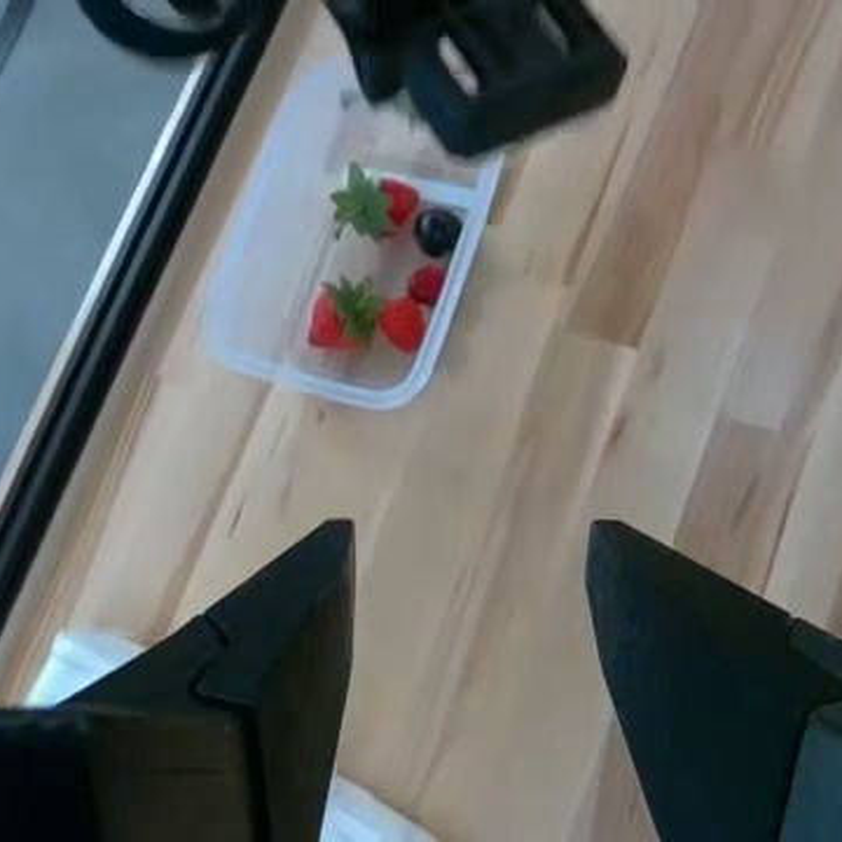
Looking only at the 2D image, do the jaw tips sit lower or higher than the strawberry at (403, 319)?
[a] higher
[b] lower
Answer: b
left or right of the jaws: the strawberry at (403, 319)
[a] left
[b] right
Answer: a
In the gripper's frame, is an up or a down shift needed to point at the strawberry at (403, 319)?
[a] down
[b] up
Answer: a
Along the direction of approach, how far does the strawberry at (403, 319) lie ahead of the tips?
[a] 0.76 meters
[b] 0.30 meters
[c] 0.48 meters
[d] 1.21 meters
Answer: b
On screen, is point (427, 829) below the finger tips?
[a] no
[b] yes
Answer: b
